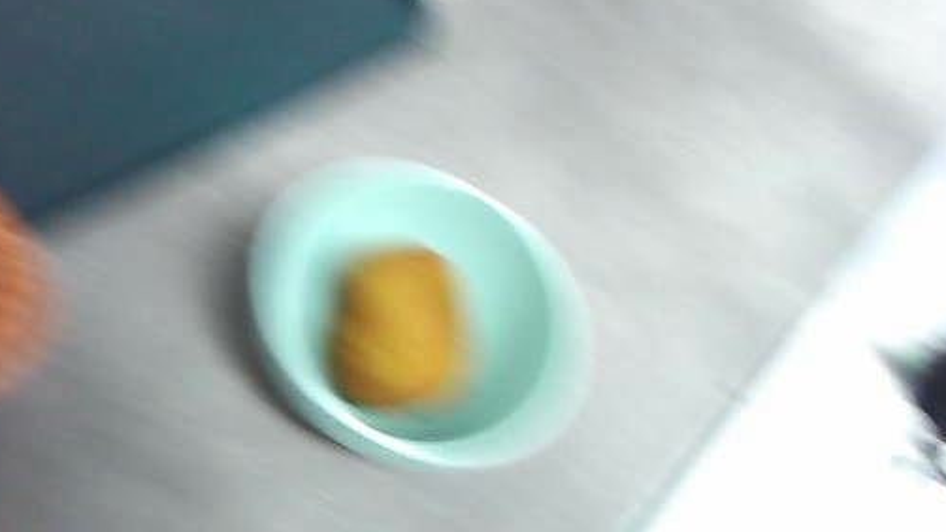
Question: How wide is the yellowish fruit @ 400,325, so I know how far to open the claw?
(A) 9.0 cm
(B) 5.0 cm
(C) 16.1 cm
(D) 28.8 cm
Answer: B

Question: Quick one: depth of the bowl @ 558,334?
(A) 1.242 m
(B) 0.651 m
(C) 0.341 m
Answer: C

